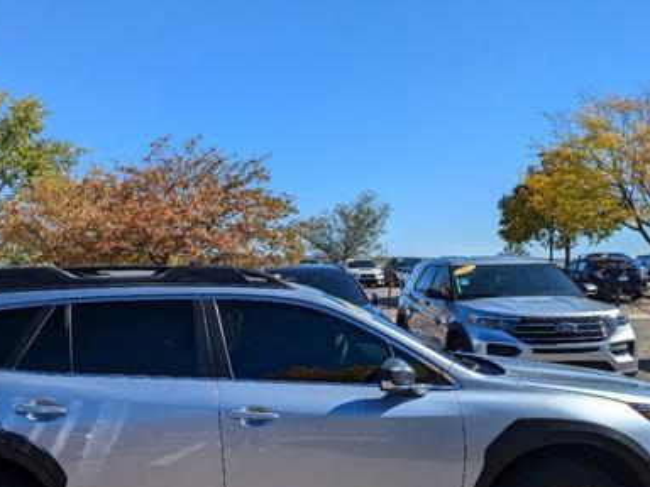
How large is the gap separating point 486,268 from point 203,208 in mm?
9509

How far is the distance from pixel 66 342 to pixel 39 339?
5.4 inches

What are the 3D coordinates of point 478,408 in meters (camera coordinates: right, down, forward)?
(0.73, 0.80, 3.97)

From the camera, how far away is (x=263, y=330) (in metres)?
4.09

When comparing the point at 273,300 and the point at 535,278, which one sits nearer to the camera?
the point at 273,300

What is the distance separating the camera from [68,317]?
4.02 meters

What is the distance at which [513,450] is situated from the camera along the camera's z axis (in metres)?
3.92

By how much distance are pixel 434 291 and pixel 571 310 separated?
6.47 ft

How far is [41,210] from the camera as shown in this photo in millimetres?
19821

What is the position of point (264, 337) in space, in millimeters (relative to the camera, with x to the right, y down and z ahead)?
(-303, 475, 4081)

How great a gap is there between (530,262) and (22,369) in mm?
8110

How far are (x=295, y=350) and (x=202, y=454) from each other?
696 millimetres

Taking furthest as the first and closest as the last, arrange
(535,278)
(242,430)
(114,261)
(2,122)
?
(2,122) → (114,261) → (535,278) → (242,430)

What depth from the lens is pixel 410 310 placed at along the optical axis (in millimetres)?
12397

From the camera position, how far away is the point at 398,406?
393 cm

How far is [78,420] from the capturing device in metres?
3.73

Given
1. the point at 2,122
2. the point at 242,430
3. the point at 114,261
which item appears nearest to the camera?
the point at 242,430

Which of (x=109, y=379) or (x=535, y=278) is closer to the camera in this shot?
(x=109, y=379)

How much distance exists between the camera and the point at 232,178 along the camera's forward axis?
20125 millimetres

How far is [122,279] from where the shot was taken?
4.36 meters

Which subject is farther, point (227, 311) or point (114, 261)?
point (114, 261)

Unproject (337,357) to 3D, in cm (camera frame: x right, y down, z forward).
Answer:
(6, 57, 407)

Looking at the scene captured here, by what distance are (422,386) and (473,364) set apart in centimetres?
64
